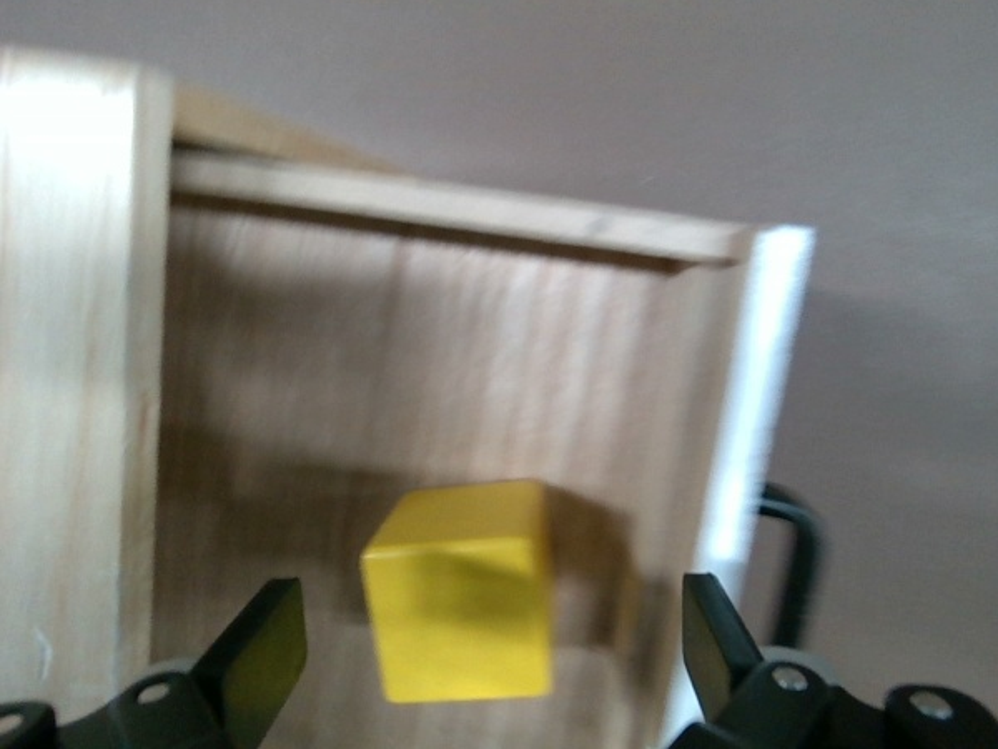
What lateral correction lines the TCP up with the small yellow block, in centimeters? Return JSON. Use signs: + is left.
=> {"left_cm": 1.0}
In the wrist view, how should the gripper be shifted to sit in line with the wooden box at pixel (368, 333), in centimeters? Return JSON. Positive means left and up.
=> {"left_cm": 4.3, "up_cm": 6.0}
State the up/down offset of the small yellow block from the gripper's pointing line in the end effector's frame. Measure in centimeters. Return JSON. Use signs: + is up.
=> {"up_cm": 0.4}
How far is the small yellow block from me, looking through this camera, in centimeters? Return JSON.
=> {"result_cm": 16.6}
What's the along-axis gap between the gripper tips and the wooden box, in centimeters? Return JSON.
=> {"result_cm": 5.3}
